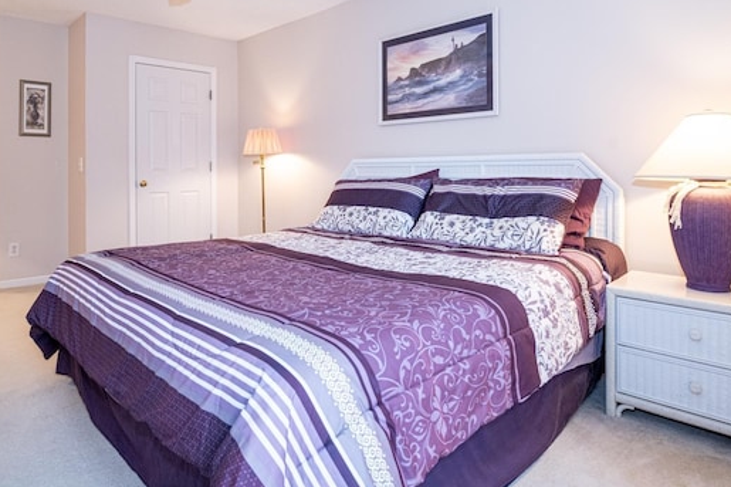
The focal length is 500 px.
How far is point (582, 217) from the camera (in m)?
2.537
